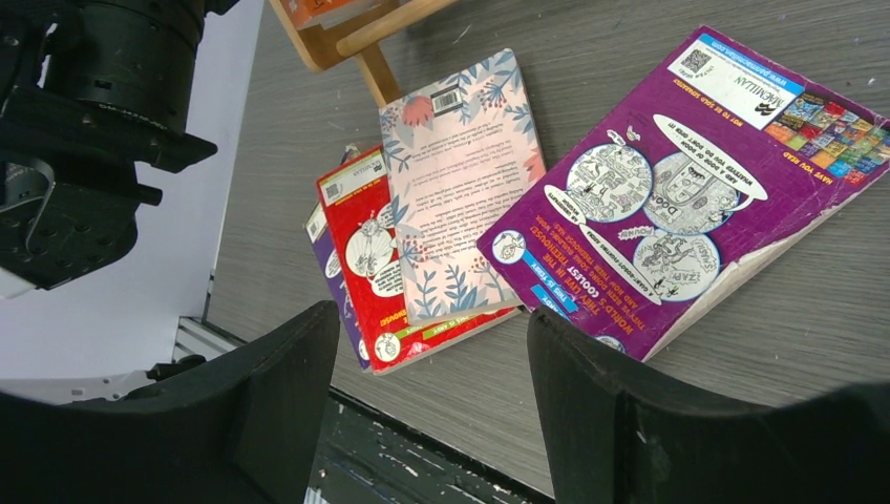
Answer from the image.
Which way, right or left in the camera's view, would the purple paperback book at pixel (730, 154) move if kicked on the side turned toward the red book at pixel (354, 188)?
right
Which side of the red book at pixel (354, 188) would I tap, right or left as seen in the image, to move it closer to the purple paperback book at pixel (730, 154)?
left
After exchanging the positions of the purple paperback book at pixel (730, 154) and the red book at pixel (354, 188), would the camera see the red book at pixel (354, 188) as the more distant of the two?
no
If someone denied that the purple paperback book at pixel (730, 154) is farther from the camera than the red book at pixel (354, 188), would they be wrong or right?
right
